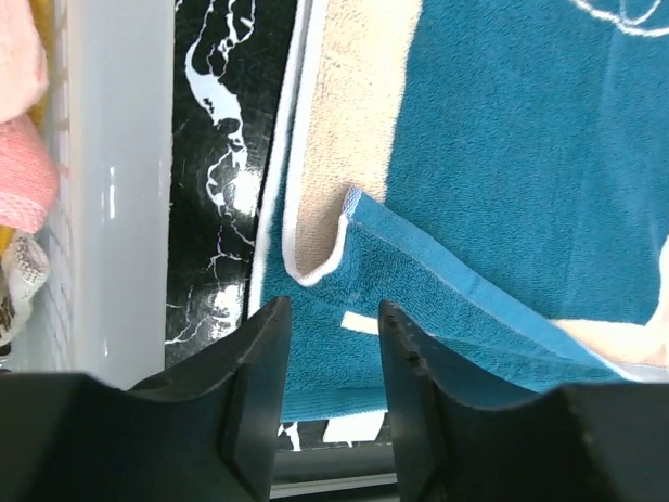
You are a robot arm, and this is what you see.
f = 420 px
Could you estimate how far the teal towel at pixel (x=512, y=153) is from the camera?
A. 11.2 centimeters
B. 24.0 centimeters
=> B
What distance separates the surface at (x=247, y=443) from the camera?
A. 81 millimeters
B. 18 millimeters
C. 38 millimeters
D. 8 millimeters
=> A
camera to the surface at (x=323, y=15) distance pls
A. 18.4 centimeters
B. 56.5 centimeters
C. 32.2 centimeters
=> A
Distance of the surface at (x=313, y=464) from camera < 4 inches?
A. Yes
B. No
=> B
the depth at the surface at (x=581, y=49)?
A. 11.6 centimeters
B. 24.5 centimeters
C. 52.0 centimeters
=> B
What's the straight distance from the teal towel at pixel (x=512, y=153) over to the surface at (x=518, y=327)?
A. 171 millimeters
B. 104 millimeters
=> B
